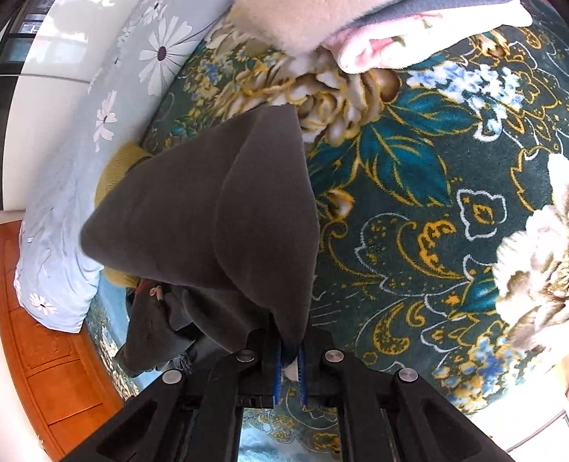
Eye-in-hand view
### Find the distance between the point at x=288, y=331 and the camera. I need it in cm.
9.3cm

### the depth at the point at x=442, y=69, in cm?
16.5cm

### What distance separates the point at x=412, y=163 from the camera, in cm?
19.5cm

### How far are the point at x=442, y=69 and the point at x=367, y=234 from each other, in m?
0.203m

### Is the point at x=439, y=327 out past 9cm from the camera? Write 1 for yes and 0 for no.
1

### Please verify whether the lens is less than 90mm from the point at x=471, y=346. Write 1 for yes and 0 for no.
0

